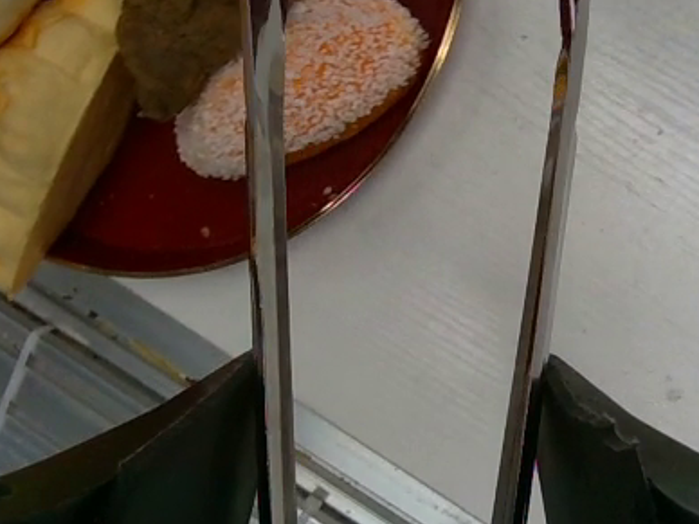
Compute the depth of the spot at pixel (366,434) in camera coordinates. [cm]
approx. 33.7 cm
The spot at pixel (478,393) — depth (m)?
approx. 0.320 m
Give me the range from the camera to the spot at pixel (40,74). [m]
approx. 0.276 m
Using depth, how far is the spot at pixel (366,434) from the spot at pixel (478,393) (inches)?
approx. 2.3 in
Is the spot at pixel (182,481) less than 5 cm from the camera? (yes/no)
no
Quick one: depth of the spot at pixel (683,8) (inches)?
approx. 11.1 in
